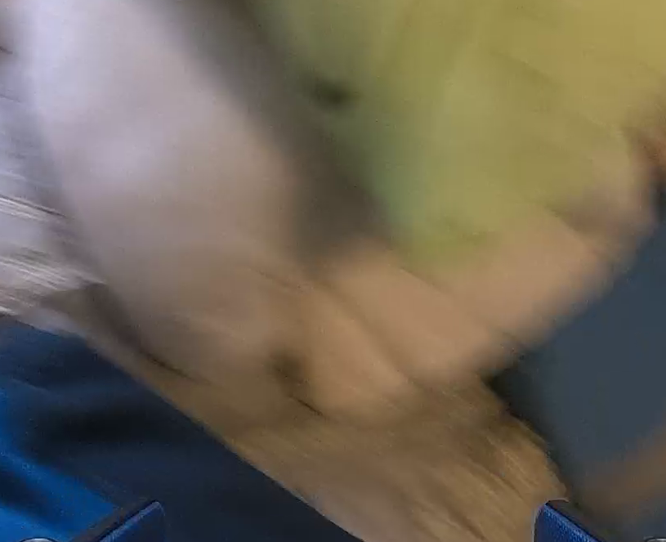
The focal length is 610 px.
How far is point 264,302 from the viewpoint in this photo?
0.933ft

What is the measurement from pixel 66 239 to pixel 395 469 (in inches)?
9.02

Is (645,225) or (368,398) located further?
(645,225)

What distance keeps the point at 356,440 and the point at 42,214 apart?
22.1cm

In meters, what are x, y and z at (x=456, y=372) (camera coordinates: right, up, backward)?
(0.082, -0.066, -0.393)

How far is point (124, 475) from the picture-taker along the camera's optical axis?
0.777ft

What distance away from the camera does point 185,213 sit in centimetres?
26.3

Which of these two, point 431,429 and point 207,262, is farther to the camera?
point 431,429

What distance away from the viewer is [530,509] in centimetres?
39.3

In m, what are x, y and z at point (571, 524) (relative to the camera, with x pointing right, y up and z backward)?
(0.050, -0.051, -0.111)

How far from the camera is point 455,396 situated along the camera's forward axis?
45.7cm

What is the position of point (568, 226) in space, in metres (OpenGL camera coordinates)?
(0.164, 0.035, -0.403)

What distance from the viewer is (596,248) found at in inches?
17.18

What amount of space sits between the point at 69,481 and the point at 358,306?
7.11 inches

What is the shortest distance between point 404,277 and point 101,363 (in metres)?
0.171

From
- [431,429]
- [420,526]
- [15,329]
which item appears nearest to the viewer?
[15,329]

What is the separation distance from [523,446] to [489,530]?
0.107 metres

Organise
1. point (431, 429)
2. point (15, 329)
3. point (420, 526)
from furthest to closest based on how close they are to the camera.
point (431, 429) > point (420, 526) > point (15, 329)

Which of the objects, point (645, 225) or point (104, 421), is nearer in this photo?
point (104, 421)

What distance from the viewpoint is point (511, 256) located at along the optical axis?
37.8 centimetres

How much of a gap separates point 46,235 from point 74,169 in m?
0.034

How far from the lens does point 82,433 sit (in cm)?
23.6

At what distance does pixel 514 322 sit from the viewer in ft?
1.324
